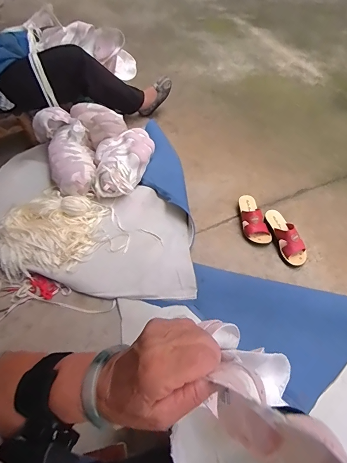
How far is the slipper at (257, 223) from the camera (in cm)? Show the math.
Edges: (242, 195), (263, 244)
Actual span across the view ≈ 19.9 cm
Span in the image = √((263 - 242)² + (244 - 195)²) = 53 px
Focal length ≈ 320 px
Distance = focal length · actual span / span in the image = 320 · 19.9 / 53 = 120.2 cm
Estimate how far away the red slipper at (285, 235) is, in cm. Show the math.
Edges: (275, 209), (300, 266)
Actual span across the view ≈ 21.9 cm
Span in the image = √((300 - 275)² + (266 - 209)²) = 62 px
Distance = focal length · actual span / span in the image = 320 · 21.9 / 62 = 113.0 cm
